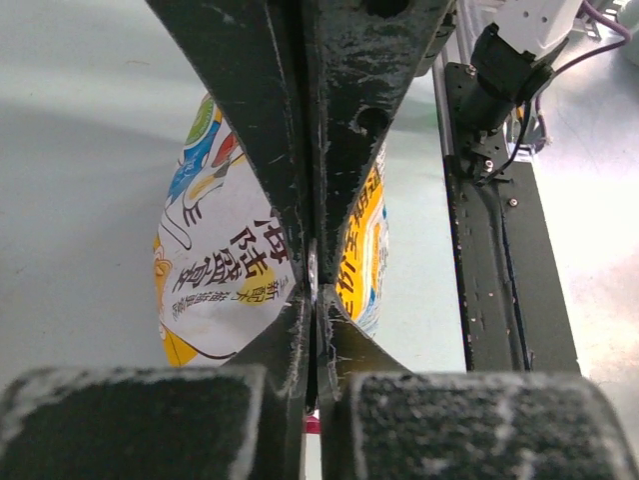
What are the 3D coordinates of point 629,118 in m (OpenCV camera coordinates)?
(0.474, -0.186, 0.649)

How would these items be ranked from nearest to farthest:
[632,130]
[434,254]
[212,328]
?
[212,328] < [434,254] < [632,130]

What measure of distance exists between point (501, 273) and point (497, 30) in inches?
10.25

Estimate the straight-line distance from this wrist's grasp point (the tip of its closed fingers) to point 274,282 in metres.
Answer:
0.056

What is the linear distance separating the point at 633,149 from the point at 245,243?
0.644m

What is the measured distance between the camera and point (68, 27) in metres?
0.537

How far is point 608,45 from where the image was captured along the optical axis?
718mm

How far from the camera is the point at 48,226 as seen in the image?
41.3cm

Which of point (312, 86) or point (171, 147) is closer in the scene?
point (312, 86)

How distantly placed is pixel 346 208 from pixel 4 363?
0.371 metres

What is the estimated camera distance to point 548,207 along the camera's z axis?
0.533 meters

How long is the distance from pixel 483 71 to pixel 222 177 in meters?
0.376

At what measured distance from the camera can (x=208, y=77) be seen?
0.089 m

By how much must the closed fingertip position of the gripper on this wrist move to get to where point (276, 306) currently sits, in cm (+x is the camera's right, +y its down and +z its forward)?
(-1.8, 1.1, 4.6)

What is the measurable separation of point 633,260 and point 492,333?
0.229m

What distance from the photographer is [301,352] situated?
8.8 cm

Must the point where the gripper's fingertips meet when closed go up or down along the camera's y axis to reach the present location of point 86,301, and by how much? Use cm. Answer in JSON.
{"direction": "down", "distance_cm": 3.6}

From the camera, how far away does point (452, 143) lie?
553mm

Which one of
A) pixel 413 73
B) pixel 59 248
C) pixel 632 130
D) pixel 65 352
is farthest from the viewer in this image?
pixel 632 130

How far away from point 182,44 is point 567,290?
0.511m

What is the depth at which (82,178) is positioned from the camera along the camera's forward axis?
443mm

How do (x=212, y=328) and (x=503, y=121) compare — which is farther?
(x=503, y=121)

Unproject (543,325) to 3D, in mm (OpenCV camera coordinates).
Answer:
(238, 91, 453)

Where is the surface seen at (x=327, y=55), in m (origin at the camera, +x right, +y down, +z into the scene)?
(0.002, -0.035, 0.081)

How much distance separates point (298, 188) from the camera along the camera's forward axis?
0.119 m

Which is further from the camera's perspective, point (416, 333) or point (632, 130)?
point (632, 130)

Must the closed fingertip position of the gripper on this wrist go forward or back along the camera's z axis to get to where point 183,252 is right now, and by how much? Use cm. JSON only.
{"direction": "forward", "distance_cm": 11.0}
